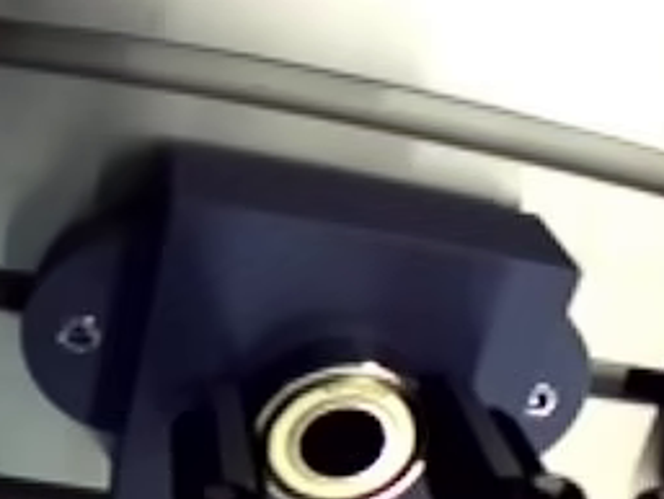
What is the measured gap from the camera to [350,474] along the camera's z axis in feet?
0.586

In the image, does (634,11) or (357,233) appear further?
(634,11)

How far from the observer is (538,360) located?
18.9cm

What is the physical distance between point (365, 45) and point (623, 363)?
0.096 m

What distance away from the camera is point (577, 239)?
208 millimetres

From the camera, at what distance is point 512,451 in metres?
0.154

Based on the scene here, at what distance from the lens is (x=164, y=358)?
6.77 inches

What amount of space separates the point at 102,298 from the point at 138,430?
0.026 m

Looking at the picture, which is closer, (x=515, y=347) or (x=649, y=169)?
(x=515, y=347)

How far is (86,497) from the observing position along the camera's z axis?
0.216 meters

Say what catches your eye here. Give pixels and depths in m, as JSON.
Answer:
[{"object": "bearing", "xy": [350, 433], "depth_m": 0.180}, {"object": "housing", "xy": [370, 285], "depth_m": 0.174}]

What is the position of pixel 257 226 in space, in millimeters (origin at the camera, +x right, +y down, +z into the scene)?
(-12, -4, 165)

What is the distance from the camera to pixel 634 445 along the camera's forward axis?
0.233 metres

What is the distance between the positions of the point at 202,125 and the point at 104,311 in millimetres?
40

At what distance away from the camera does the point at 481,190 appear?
0.200 metres

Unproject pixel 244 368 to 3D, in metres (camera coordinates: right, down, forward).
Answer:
(-0.016, 0.021, 0.176)

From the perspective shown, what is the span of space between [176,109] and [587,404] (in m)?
0.116
